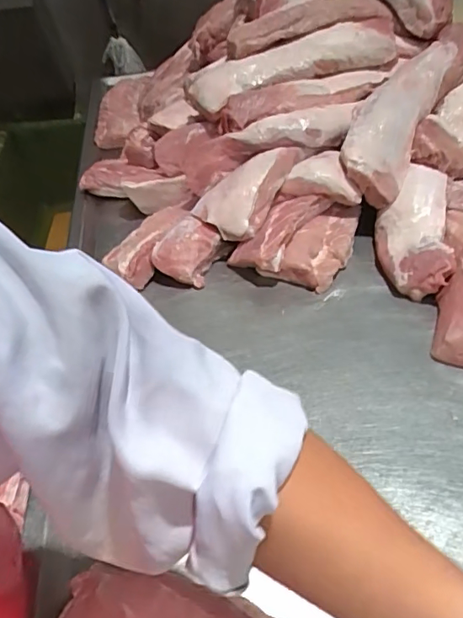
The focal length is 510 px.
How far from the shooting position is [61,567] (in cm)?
53.1

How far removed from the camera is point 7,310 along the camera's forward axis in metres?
0.244

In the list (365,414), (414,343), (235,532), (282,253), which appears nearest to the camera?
(235,532)

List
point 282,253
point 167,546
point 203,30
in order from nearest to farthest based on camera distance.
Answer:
point 167,546 → point 282,253 → point 203,30

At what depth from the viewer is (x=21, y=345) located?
0.243 meters

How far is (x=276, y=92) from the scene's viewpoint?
96.4 cm

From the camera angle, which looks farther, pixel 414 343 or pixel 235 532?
pixel 414 343

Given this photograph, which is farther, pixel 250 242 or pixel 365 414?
pixel 250 242

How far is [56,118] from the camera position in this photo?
227.1 cm

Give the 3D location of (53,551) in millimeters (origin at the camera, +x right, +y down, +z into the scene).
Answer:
(-186, 253, 537)

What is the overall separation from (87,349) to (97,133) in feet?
3.889

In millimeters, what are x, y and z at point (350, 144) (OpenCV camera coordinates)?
(218, -302, 915)

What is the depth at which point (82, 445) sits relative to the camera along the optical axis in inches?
10.54

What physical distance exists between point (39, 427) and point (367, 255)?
0.780 m

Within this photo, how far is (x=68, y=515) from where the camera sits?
11.57 inches

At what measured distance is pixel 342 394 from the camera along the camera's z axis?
0.688 meters

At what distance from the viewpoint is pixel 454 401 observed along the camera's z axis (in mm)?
659

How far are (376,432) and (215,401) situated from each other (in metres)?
0.424

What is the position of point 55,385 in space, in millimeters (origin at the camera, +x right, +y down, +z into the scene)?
(-86, 37, 249)

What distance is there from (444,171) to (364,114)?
0.189m

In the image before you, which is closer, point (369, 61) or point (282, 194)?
point (282, 194)

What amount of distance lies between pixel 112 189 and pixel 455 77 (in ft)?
2.474

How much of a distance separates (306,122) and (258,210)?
19.5 cm
